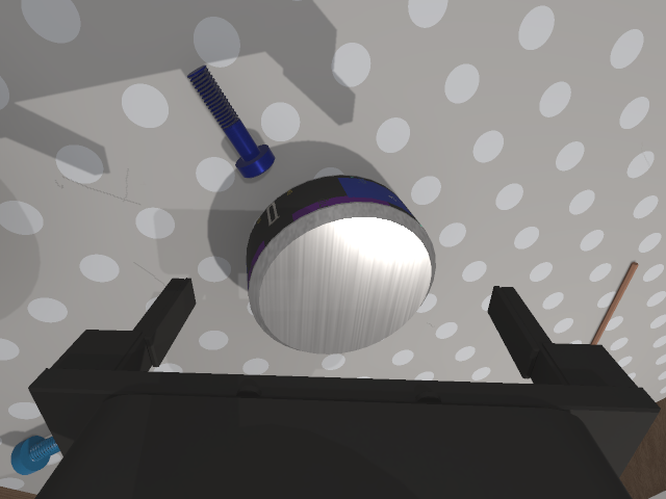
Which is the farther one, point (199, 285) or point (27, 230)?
point (199, 285)

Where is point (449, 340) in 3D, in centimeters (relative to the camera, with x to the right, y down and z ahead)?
(7.9, 6.2, 25.9)

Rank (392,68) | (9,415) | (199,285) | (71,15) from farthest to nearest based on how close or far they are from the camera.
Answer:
1. (9,415)
2. (199,285)
3. (392,68)
4. (71,15)

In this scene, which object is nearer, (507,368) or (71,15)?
(71,15)

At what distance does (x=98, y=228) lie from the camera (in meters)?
0.160

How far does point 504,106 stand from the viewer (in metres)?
0.170

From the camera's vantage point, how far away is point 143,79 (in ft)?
0.437

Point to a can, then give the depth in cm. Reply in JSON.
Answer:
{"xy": [337, 265], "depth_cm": 15.5}

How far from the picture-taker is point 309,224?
14.3 cm

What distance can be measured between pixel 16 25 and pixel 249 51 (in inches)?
2.79

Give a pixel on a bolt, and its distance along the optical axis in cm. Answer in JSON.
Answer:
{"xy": [232, 126], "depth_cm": 13.8}

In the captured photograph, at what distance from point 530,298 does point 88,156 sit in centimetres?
25.9

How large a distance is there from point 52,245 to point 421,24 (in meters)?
0.174

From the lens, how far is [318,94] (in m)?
0.149

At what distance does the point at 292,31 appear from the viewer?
0.135m

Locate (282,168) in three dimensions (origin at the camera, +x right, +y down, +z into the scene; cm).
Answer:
(-2.2, -3.5, 16.3)

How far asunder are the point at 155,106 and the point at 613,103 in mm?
205

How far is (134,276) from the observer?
0.177 m

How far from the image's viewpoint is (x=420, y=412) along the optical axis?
0.066m
